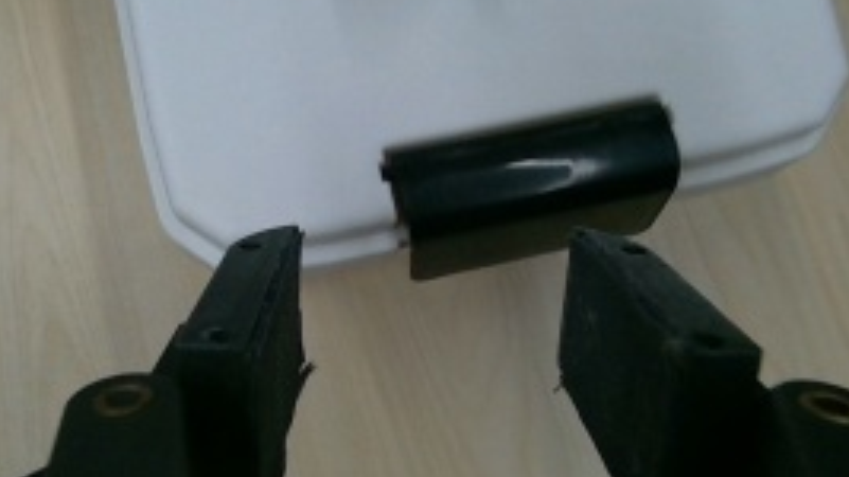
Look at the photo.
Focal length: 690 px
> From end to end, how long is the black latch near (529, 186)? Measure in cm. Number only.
6.8
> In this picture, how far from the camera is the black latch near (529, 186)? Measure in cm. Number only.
16.3
